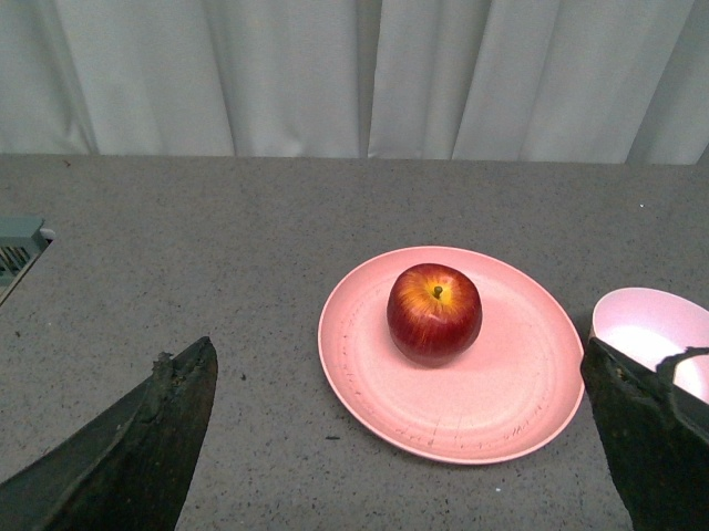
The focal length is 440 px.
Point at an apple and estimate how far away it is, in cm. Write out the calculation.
Position in the image: (434, 309)
Edge pixels: (434, 263), (434, 360)
Span in pixels = 360 - 263 = 97 px
Actual span ≈ 8.0 cm
Distance from the camera = focal length · actual span / span in pixels = 440 · 8.0 / 97 = 36.3 cm
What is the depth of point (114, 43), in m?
0.563
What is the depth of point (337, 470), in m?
0.321
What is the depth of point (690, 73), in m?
0.599
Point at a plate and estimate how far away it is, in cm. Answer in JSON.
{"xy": [491, 406], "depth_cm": 35.8}
